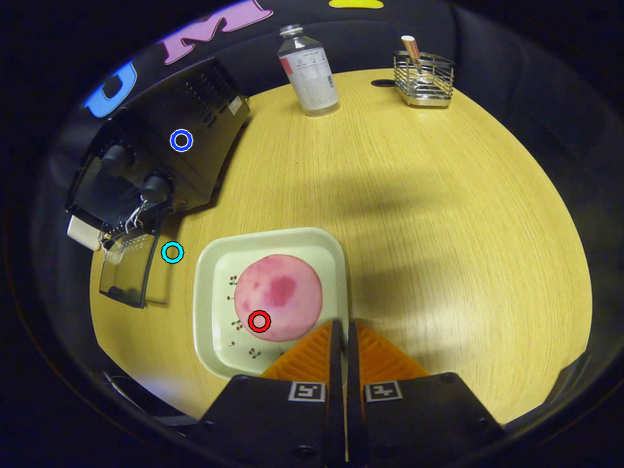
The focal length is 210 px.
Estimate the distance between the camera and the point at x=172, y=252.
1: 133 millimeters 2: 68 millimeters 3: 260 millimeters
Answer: 3: 260 millimeters
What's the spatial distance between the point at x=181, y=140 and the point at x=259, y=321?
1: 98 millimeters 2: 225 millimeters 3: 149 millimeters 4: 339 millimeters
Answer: 2: 225 millimeters
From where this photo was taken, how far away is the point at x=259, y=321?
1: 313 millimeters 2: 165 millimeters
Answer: 2: 165 millimeters
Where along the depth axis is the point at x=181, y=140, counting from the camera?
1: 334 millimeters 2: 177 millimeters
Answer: 2: 177 millimeters
